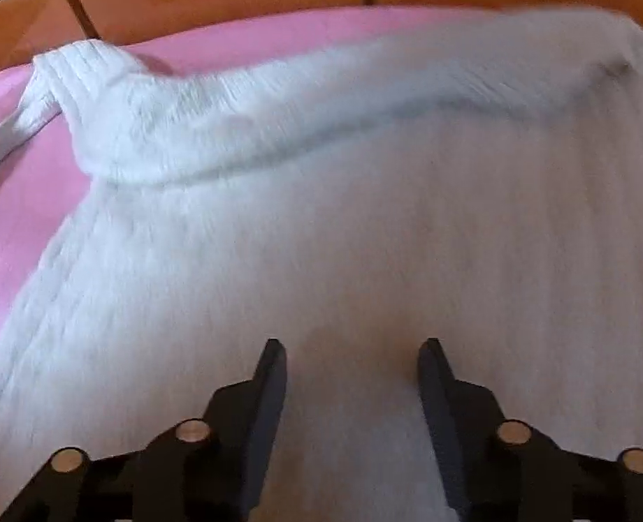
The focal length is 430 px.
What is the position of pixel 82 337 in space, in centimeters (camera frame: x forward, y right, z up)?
(17.3, -11.0, -3.5)

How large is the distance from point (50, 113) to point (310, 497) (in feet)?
1.281

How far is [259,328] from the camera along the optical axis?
155 millimetres

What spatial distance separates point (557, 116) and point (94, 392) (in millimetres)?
249

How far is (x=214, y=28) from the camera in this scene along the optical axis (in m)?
0.362

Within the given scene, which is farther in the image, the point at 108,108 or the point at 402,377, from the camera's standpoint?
the point at 108,108

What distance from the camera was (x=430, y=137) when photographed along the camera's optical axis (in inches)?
7.42

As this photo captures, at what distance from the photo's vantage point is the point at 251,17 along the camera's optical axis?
1.346 ft

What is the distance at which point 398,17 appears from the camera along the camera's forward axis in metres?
0.298

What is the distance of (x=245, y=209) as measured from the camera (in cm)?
18.7

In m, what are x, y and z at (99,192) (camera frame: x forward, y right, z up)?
(0.223, -0.129, 0.038)

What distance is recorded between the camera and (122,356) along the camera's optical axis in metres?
0.162

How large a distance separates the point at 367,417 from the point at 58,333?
0.494 ft

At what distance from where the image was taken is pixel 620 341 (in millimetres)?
119

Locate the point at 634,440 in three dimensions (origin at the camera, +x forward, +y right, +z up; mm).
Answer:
(100, 97, -58)

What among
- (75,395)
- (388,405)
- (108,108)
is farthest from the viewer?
(108,108)

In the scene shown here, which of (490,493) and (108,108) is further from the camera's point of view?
(108,108)

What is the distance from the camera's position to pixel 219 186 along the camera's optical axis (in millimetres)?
198

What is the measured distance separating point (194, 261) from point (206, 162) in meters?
0.058

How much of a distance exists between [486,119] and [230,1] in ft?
1.149

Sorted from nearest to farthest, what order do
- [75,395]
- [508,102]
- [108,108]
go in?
1. [75,395]
2. [508,102]
3. [108,108]
